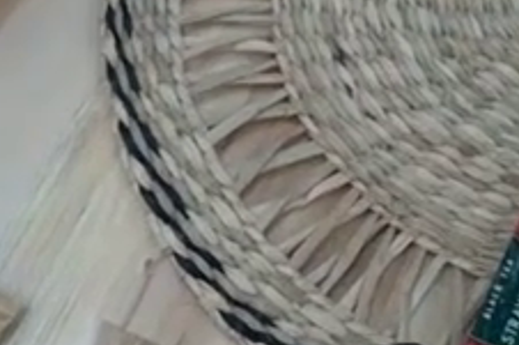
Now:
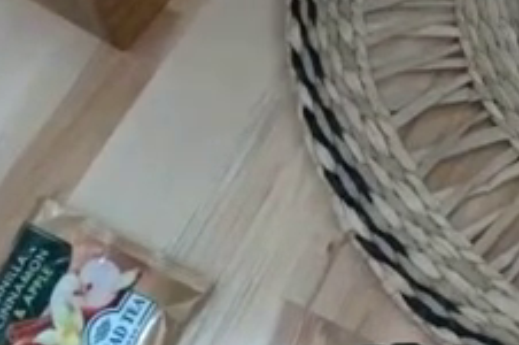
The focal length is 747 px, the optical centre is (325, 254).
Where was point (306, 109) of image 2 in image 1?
[121, 123]
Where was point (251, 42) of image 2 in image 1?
[65, 53]
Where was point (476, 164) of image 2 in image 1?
[293, 178]
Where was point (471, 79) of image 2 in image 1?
[288, 94]
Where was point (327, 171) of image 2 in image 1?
[142, 187]
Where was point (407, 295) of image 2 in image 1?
[224, 311]
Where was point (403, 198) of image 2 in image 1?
[218, 214]
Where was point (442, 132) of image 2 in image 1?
[259, 146]
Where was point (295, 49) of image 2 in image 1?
[110, 61]
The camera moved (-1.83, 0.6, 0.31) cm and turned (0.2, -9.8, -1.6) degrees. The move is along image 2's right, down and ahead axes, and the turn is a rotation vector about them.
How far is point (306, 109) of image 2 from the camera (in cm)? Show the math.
Same point in image 1: (121, 123)
Lens distortion: small
Corrected for the turn = (121, 123) rotated by (-0.2, 9.8, 1.6) degrees = (257, 126)
Shift in x = 257 − 306 = -49 px
Pixels from centre = 257 − 325 = -68 px
Depth = (focal length × move right − pixels from centre × move ahead) ÷ shift = (747 × (-1.83) − (-68) × 0.31) ÷ (-49) = (-1367.01 − (-21.08)) ÷ (-49) = -1345.93 ÷ (-49) = 27.5 cm
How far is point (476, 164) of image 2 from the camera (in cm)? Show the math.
Same point in image 1: (293, 178)
Lens distortion: small
Corrected for the turn = (293, 178) rotated by (-0.2, 9.8, 1.6) degrees = (423, 181)
Shift in x = 423 − 476 = -53 px
Pixels from centre = 423 − 325 = 98 px
Depth = (focal length × move right − pixels from centre × move ahead) ÷ shift = (747 × (-1.83) − 98 × 0.31) ÷ (-53) = (-1367.01 − 30.38) ÷ (-53) = -1397.39 ÷ (-53) = 26.4 cm
